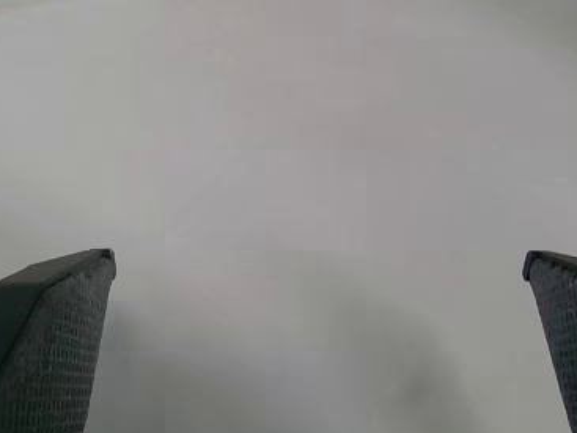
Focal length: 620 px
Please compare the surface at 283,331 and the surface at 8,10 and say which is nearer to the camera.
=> The surface at 283,331.
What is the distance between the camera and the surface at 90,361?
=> 91mm.
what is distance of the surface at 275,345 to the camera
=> 138mm.
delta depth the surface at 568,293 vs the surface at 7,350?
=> 28mm.
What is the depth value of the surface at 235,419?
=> 124mm.
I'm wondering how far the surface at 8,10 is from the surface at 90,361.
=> 189mm.
